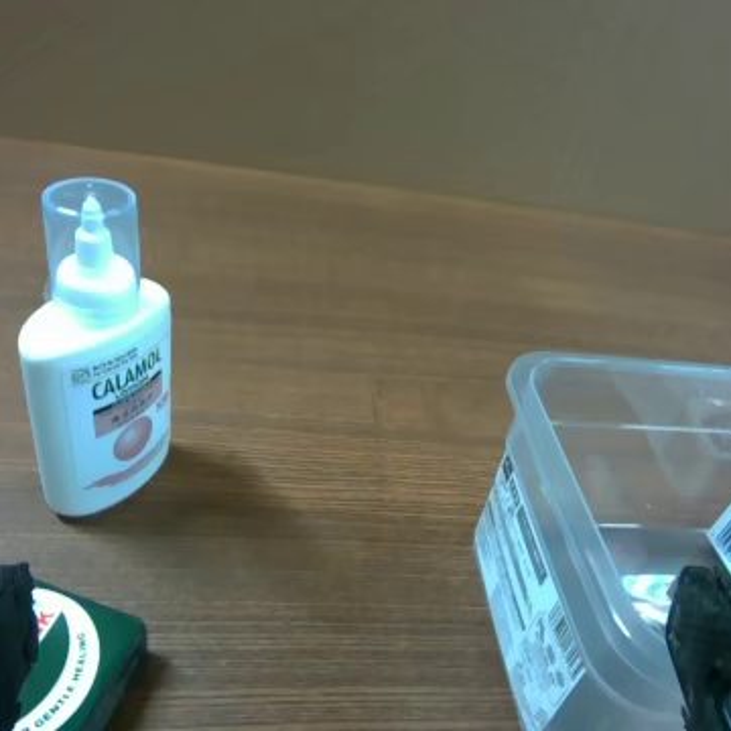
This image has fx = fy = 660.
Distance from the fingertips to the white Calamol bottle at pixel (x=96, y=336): 16.7 cm.
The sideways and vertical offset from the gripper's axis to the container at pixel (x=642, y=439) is 12.6 cm to the right and 8.4 cm down.
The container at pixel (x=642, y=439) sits 28.9 cm from the camera.
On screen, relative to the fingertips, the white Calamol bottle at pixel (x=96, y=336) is higher.
